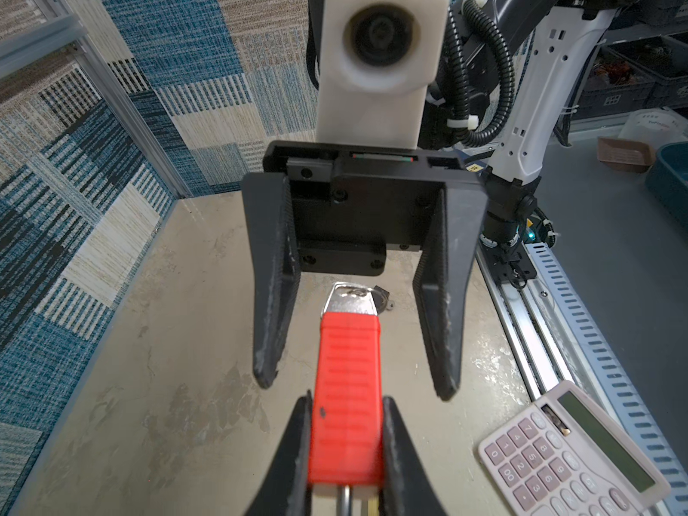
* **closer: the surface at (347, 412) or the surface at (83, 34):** the surface at (347, 412)
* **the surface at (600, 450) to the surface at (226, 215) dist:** 767 mm
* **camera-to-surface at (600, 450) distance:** 324 mm
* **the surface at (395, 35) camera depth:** 90 mm
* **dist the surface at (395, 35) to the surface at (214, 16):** 648 mm
